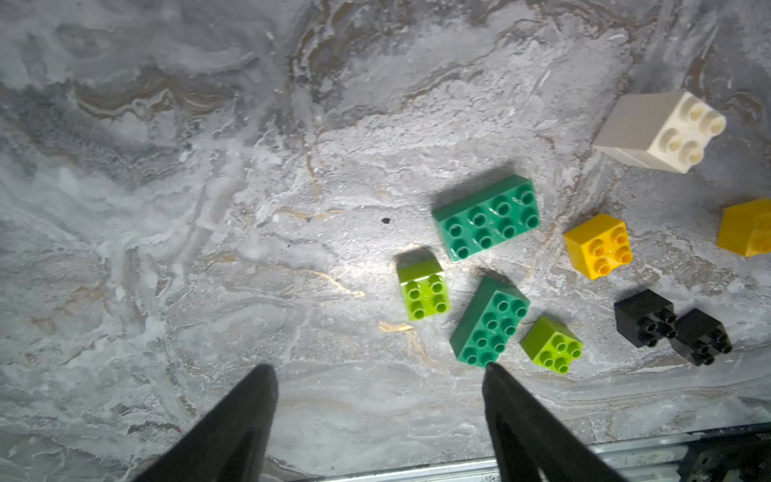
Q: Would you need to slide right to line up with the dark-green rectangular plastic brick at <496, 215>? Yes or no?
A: yes
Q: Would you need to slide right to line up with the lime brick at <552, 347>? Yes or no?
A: yes
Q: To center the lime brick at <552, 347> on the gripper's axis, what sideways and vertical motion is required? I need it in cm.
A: 14 cm to the right, 8 cm down
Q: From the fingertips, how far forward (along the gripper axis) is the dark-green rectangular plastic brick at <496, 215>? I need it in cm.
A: 9 cm
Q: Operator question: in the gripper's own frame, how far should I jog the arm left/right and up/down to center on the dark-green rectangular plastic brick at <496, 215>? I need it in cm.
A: 7 cm to the right, 2 cm up
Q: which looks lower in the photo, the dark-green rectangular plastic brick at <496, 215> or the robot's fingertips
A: the robot's fingertips
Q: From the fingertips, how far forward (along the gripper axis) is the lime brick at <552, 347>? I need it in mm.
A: 89 mm
